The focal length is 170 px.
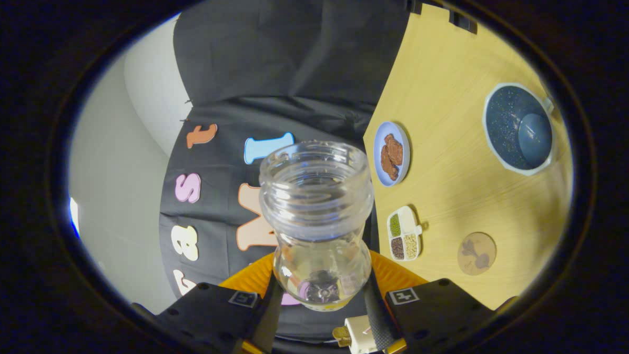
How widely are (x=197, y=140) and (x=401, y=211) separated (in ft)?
3.98

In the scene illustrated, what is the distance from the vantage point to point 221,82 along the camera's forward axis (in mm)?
828

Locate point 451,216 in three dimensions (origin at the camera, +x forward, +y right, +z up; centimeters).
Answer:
(22.4, 23.9, -7.7)

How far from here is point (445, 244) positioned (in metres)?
0.23

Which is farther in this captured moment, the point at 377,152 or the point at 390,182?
the point at 377,152

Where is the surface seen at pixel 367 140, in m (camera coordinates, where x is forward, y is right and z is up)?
(0.720, 0.230, 0.188)

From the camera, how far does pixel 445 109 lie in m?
0.22

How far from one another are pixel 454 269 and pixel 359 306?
62.1 centimetres

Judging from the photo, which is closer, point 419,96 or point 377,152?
point 419,96

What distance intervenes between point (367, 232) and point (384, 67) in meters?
0.96

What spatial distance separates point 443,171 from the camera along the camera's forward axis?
0.838 feet

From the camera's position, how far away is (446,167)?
24.3 centimetres

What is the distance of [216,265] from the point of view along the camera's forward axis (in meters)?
0.66

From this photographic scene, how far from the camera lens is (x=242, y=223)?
735 mm

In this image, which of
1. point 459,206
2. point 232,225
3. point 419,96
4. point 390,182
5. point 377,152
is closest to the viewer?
point 459,206

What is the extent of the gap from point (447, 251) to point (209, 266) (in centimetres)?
99.3

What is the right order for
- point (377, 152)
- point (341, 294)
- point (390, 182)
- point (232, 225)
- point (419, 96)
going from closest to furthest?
1. point (341, 294)
2. point (419, 96)
3. point (390, 182)
4. point (377, 152)
5. point (232, 225)

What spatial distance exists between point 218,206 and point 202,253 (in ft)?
1.04

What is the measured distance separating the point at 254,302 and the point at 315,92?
109.8 cm

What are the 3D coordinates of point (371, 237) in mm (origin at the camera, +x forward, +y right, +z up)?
(679, 246, -302)

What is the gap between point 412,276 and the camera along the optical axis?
0.258 ft

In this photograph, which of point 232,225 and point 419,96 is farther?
point 232,225

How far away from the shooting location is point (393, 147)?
43.7 centimetres
